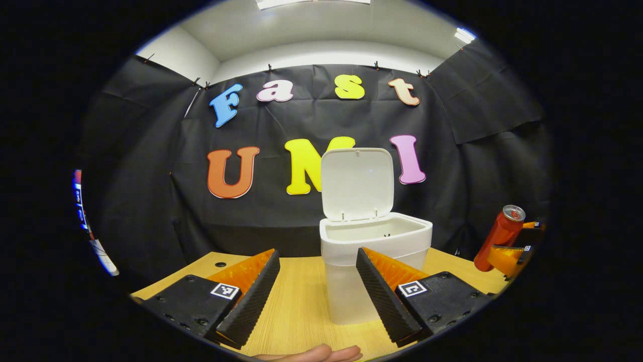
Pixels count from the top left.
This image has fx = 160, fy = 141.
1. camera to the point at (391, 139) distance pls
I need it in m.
Roughly 0.761 m.
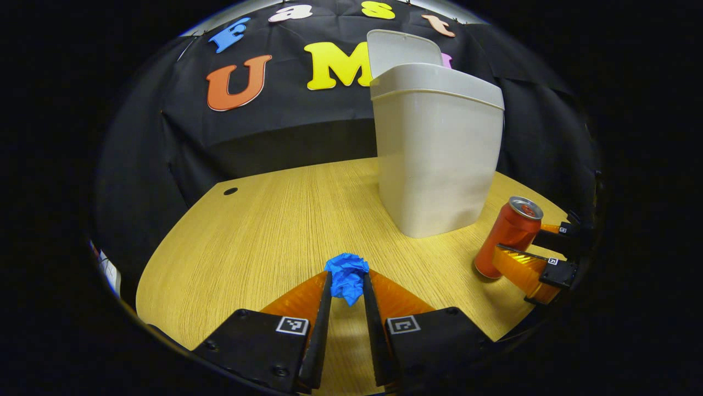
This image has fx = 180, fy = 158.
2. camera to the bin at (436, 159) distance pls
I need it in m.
Roughly 0.175 m.
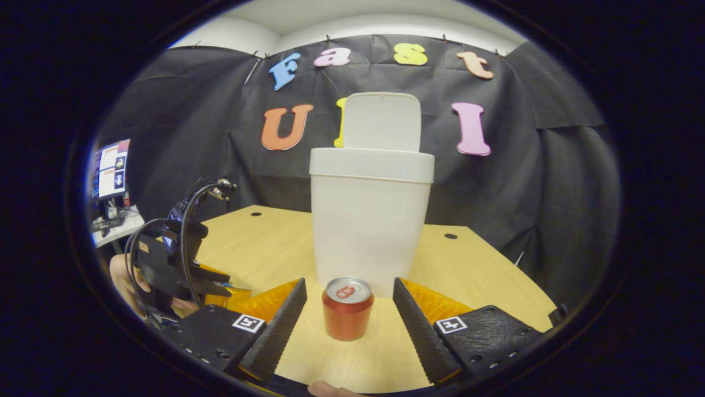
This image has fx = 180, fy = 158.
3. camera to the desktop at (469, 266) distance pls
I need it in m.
Roughly 0.389 m.
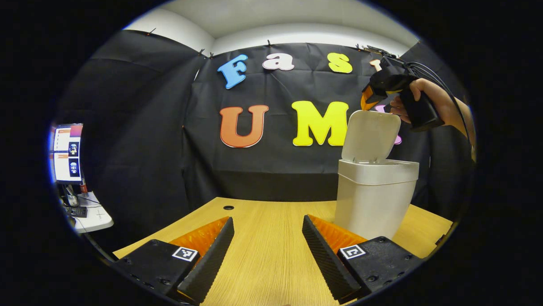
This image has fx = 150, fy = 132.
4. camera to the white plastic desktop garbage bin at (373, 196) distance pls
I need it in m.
Roughly 0.218 m.
